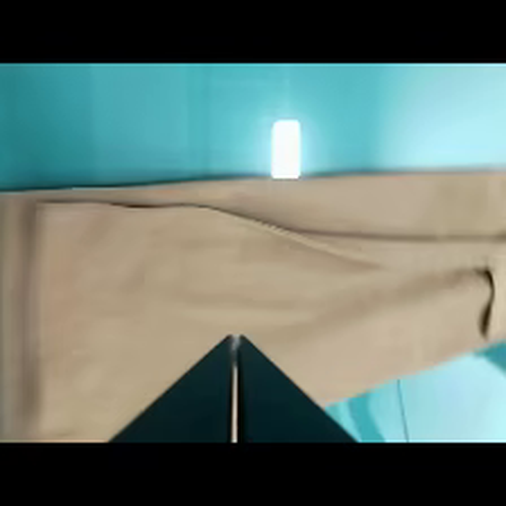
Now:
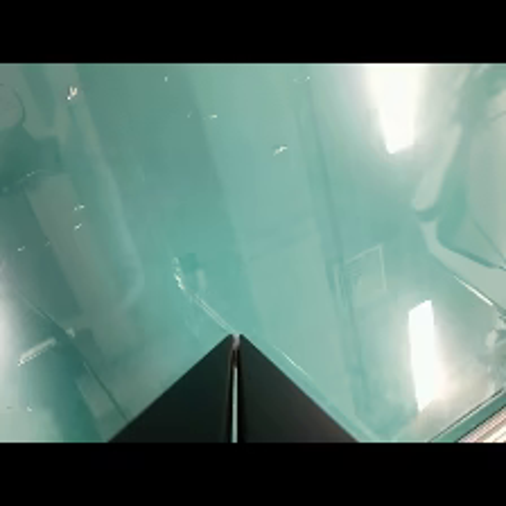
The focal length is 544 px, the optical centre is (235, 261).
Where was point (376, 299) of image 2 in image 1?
out of view
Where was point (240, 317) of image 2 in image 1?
out of view
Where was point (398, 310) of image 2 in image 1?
out of view
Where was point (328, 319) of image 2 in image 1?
out of view
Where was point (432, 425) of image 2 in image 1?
out of view
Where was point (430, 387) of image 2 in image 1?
out of view
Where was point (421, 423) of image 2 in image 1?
out of view
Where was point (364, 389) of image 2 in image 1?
out of view
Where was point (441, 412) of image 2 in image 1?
out of view
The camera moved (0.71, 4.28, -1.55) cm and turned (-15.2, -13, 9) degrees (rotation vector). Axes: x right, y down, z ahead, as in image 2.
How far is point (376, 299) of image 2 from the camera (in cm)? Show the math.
Same point in image 1: out of view, so can't triangulate
Estimated depth ≈ 44.4 cm
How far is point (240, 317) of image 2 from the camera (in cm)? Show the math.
Same point in image 1: out of view, so can't triangulate
Estimated depth ≈ 38.6 cm
